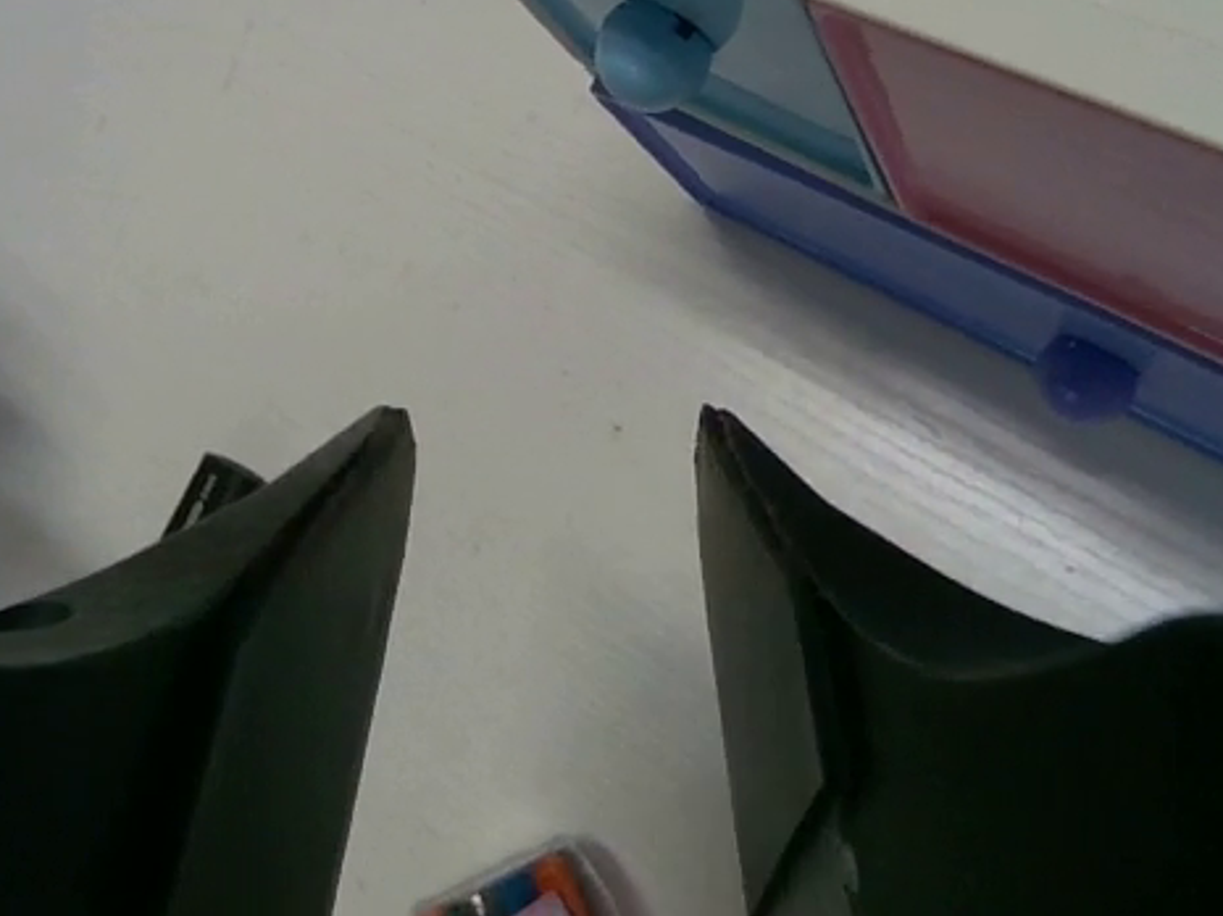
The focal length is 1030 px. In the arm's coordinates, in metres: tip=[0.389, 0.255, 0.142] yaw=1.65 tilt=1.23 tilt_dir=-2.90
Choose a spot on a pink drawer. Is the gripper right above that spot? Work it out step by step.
Pink drawer: at (1211, 251)
Where the gripper would land: (786, 529)
Gap right in the image ≈ 0.087 m
Gap up in the image ≈ 0.016 m
Image right, in the arm's axes = (cos(yaw), sin(yaw)) = (cos(1.65), sin(1.65)) = (-0.079, 0.997)
Image up, in the arm's axes = (-sin(yaw), cos(yaw)) = (-0.997, -0.079)
Move = gap right * image right + gap up * image up = 0.087 * (-0.079, 0.997) + 0.016 * (-0.997, -0.079) = (-0.023, 0.085) m
Target = tip + move = (0.389, 0.255) + (-0.023, 0.085) = (0.366, 0.340) m
Distance to move = sqrt((-0.023)^2 + 0.085^2) = 0.088 m
Lined up (within 0.02 m)? 0.088 >= 0.02, so no
